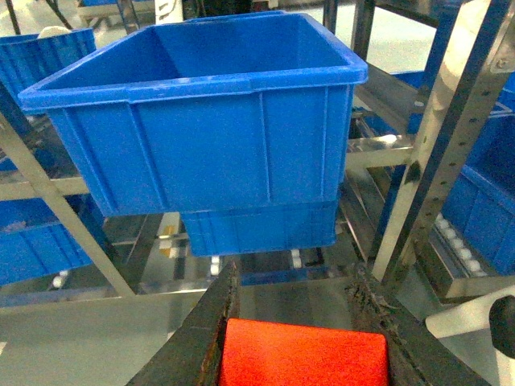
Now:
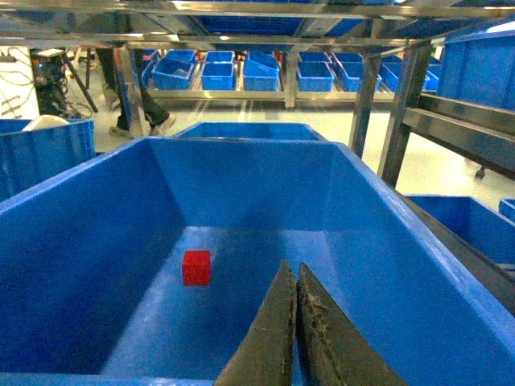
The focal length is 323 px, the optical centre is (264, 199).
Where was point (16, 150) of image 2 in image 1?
[45, 53]
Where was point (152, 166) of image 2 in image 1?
[161, 48]
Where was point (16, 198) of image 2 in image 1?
[95, 52]
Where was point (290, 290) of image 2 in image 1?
on the gripper
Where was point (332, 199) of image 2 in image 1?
[301, 60]
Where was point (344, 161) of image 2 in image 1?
[306, 23]
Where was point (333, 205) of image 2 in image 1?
[302, 63]
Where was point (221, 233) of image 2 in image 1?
hidden
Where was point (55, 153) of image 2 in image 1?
[71, 58]
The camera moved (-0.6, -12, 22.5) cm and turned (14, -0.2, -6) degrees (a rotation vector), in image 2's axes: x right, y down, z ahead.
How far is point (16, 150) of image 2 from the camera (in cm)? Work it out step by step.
In image 1: (45, 53)
Lens distortion: small
Corrected for the turn = (45, 53) rotated by (-14, 0.2, 6) degrees = (75, 121)
Disparity in x = 75 - 16 = 59 px
Pixels from centre = 75 - 264 = -189 px
Depth = (focal length * move right - pixels from centre * move ahead) / disparity = (323 * (-0.6) - (-189) * 22.5) / 59 = (-193.8 - (-4252.5)) / 59 = 4058.7 / 59 = 68.8 cm
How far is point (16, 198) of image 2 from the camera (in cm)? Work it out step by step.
In image 1: (95, 52)
Lens distortion: small
Corrected for the turn = (95, 52) rotated by (-14, 0.2, 6) degrees = (121, 124)
Disparity in x = 121 - 16 = 105 px
Pixels from centre = 121 - 264 = -143 px
Depth = (focal length * move right - pixels from centre * move ahead) / disparity = (323 * (-0.6) - (-143) * 22.5) / 105 = (-193.8 - (-3217.5)) / 105 = 3023.7 / 105 = 28.8 cm
